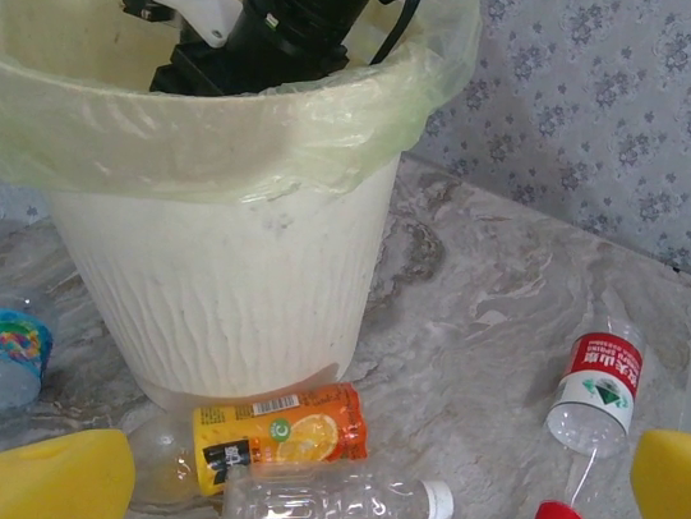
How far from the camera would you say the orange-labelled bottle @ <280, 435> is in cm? 36.1
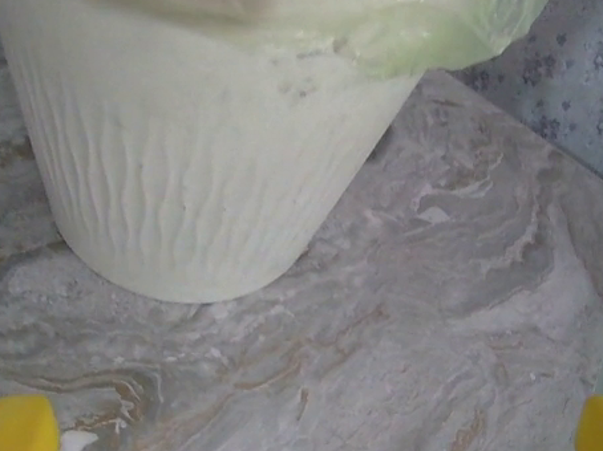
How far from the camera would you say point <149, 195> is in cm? 27.1
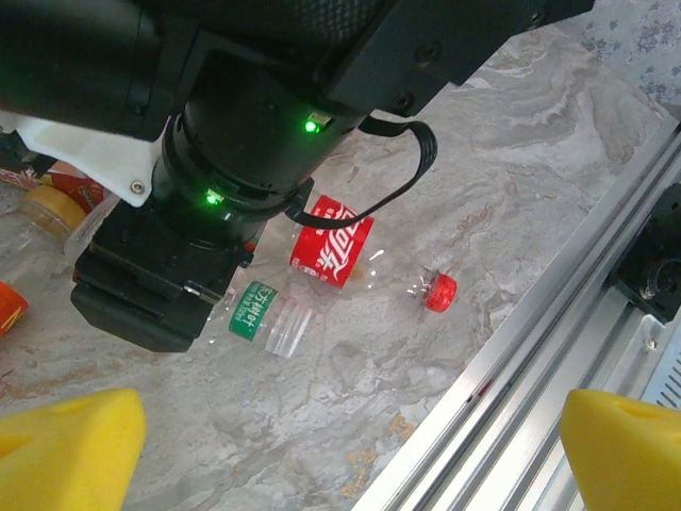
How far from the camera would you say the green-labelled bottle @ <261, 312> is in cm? 27.7
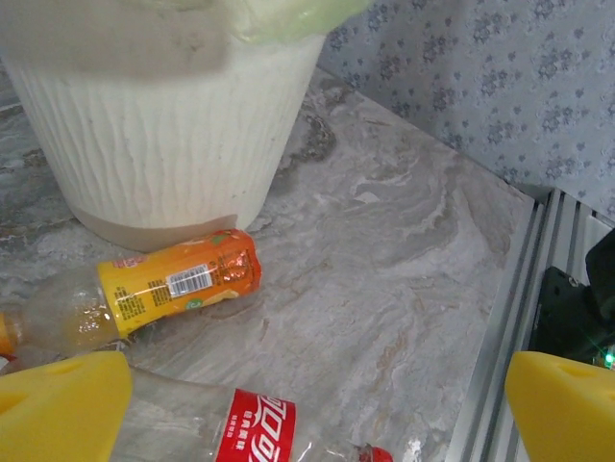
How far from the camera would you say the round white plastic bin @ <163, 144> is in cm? 25.0
